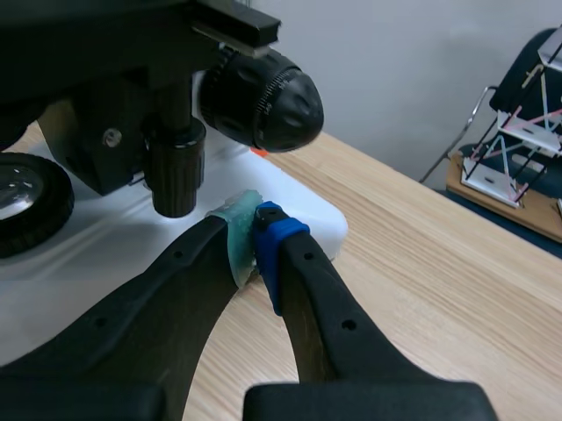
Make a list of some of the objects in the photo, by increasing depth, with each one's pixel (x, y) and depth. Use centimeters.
wooden board: [463, 296], 28.7 cm
blue chair: [508, 94], 89.1 cm
wooden board: [538, 212], 91.5 cm

